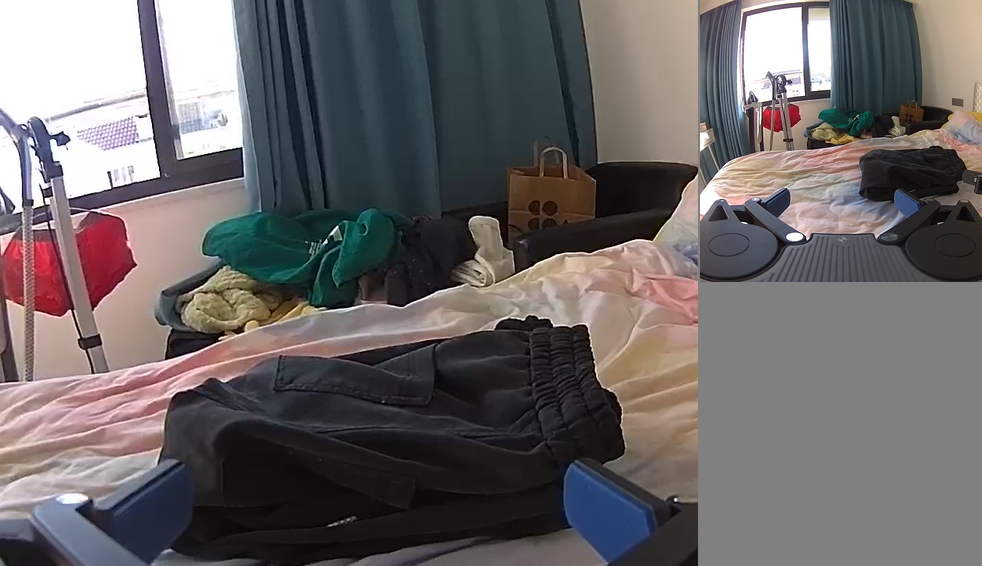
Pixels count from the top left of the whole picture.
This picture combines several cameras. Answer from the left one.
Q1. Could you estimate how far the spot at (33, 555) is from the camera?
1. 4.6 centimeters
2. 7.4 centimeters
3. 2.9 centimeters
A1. 2

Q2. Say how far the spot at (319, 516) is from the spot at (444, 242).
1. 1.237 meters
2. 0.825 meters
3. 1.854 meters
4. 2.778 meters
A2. 1

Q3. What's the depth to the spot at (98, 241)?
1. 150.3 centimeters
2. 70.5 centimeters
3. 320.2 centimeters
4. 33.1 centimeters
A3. 1

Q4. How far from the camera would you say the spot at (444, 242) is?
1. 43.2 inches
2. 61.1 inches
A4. 2

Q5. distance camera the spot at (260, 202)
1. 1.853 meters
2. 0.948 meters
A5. 1

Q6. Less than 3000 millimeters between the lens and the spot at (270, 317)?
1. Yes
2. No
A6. 1

